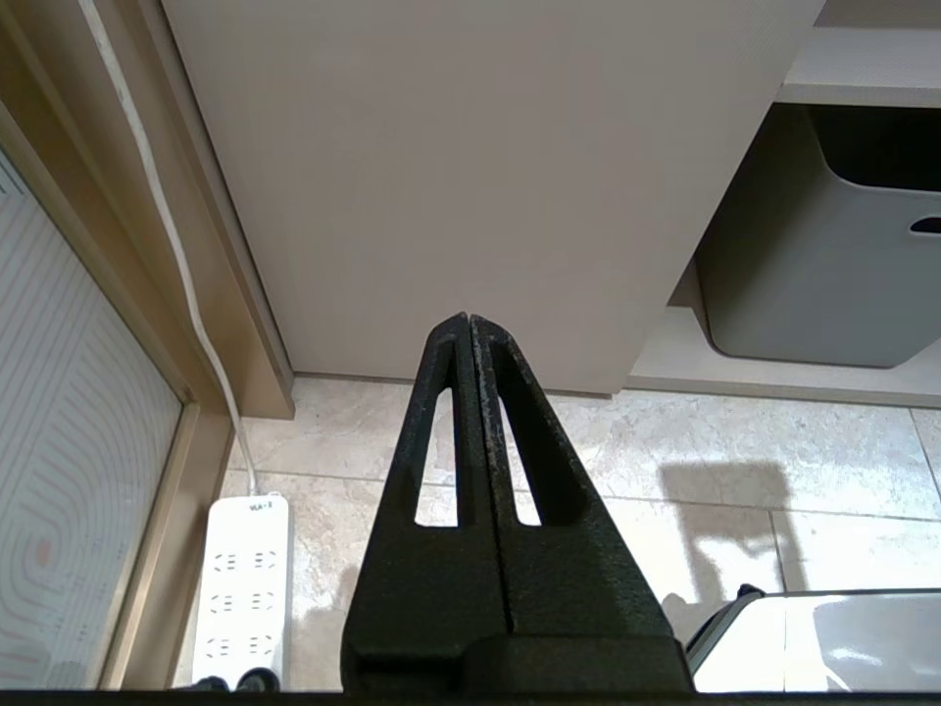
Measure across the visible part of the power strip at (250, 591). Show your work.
Actual size ≈ 9.7 cm
Edges: (199, 589), (290, 594)
Apparent size = √((290 − 199)² + (594 − 589)²) = 91 px
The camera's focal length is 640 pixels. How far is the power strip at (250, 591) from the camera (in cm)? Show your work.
Depth = focal length × actual size / apparent size = 640 × 9.7 / 91 = 68.2 cm
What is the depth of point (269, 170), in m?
0.522
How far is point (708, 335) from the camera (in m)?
0.807
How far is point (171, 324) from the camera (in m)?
0.615
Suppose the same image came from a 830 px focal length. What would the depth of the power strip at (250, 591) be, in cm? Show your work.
Depth = focal length × actual size / apparent size = 830 × 9.7 / 91 = 88.5 cm
